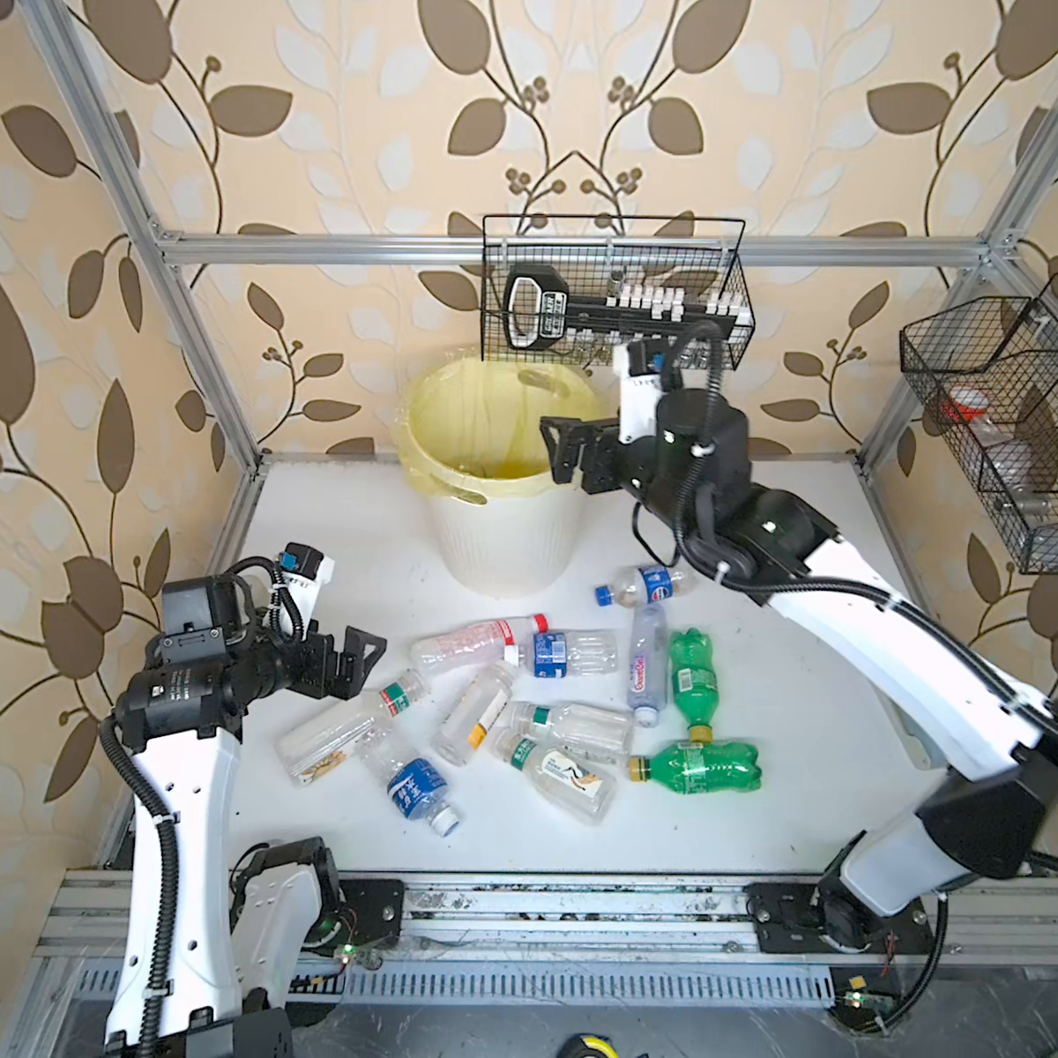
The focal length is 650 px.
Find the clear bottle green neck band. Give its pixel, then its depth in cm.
(596, 735), 87.7 cm
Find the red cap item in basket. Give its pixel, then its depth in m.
(967, 403), 0.817 m
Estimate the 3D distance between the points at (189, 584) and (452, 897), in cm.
49.6
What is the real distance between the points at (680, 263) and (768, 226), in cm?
13.0
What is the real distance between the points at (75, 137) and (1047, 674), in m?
1.407
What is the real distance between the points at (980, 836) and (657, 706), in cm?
45.8
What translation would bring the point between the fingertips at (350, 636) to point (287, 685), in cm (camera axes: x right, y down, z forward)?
-3.1, 2.8, -11.2
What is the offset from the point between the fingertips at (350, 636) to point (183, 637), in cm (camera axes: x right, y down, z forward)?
-8.5, -3.3, -20.2
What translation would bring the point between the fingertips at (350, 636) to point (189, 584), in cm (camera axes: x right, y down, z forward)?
-8.1, -7.8, -19.9
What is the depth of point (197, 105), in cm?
80.8
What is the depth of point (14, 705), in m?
0.703
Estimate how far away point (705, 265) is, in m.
0.929
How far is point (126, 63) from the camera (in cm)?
78.4
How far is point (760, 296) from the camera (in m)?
0.999
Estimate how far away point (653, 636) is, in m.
0.977
